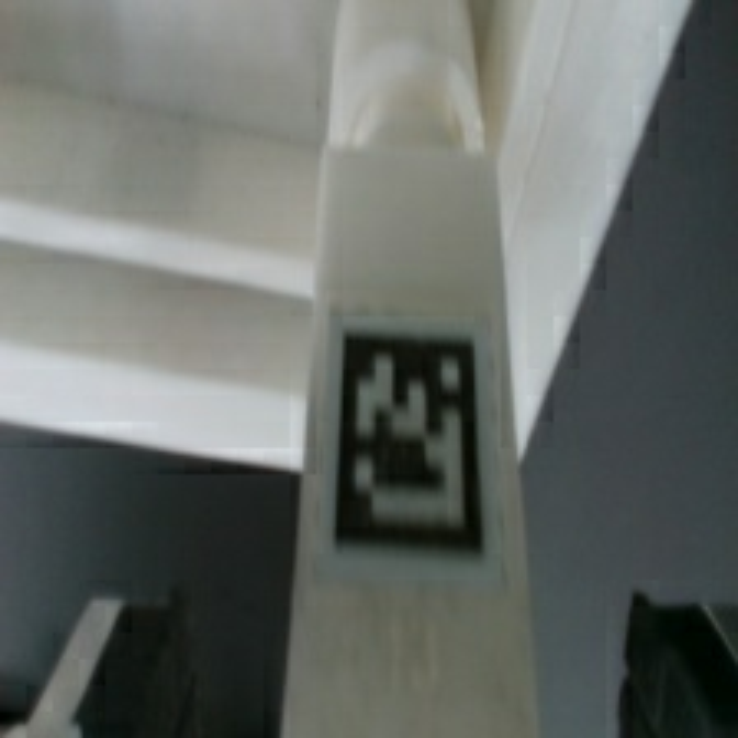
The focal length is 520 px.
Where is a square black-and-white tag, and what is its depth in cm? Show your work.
Pixel: (410, 443)
Edge pixels: (327, 448), (492, 448)
Size in the image = 492 - 327 = 165 px
Actual size: about 2.4 cm
Depth = focal length * actual size / size in the image = 520 * 2.4 / 165 = 7.6 cm
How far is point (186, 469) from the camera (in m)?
0.21
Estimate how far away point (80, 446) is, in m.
0.21
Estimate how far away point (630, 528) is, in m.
0.23
